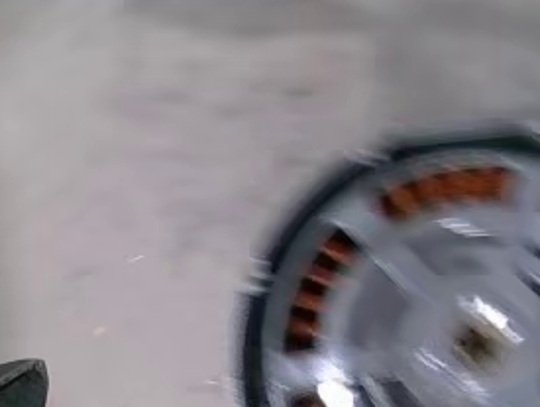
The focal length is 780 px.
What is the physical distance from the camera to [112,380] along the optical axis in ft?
0.657

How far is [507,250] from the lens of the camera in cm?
16.8

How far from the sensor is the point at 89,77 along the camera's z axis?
23.3cm

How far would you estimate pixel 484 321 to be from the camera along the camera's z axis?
16.3cm

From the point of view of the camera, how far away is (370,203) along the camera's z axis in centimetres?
18.2

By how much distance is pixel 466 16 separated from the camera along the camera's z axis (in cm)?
20.5

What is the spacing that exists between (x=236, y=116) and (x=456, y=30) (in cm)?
6.0

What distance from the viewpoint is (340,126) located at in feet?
0.667

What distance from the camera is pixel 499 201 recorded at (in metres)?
0.173

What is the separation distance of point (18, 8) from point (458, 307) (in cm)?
16.6

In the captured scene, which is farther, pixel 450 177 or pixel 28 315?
pixel 28 315

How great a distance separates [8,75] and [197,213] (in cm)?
8.1

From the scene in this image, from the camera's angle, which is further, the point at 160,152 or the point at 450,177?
the point at 160,152

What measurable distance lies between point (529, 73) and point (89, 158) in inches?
4.70

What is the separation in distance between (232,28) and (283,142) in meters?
0.040

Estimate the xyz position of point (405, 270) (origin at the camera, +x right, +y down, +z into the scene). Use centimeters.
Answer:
(3.0, 1.5, 17.3)

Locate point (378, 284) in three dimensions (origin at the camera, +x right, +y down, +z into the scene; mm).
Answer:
(24, 18, 174)

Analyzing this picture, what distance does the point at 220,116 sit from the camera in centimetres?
21.6

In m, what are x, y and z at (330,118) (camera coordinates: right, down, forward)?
(0.016, -0.021, 0.205)

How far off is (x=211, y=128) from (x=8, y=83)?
2.77 inches

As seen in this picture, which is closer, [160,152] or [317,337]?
[317,337]
